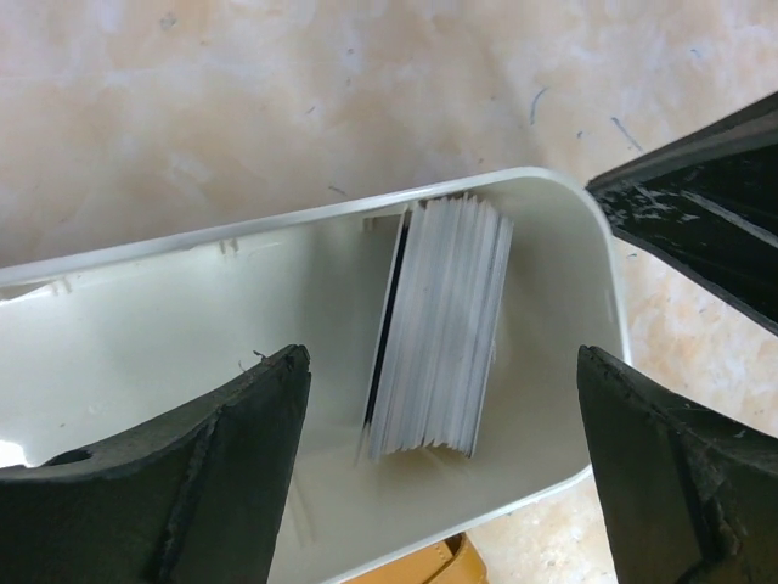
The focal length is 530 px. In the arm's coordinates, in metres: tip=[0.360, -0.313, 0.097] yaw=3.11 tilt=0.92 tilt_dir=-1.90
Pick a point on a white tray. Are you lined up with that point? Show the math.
White tray: pixel (79, 341)
Going straight down, the gripper lands at: (415, 351)
Offset right in the picture ≈ -0.107 m
Offset up in the picture ≈ 0.001 m
Picture right, in the arm's axes = (cos(yaw), sin(yaw)) = (cos(3.11), sin(3.11)) = (-1.000, 0.032)
Picture up, in the arm's axes = (-sin(yaw), cos(yaw)) = (-0.032, -1.000)
Move = offset right × picture right + offset up × picture up = -0.107 × (-1.000, 0.032) + 0.001 × (-0.032, -1.000) = (0.107, -0.004) m
Target = tip + move = (0.360, -0.313) + (0.107, -0.004) = (0.467, -0.317) m
Length of the move = √(0.107² + (-0.004)²) = 0.107 m
Lined up (within 0.02 m)? 0.107 ≥ 0.02, so no
